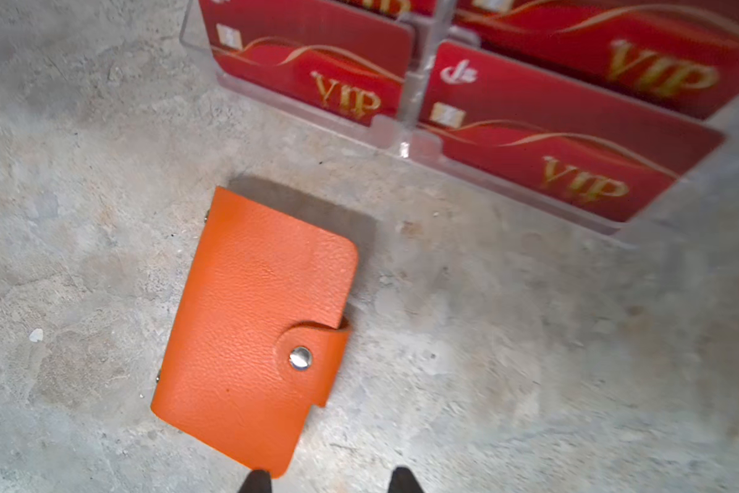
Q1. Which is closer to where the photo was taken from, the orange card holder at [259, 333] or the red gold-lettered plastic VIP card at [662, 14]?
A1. The red gold-lettered plastic VIP card

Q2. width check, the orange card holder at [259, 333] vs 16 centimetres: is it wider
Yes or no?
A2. No

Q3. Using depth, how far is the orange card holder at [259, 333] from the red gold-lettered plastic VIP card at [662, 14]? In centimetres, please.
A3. Approx. 16.9 centimetres

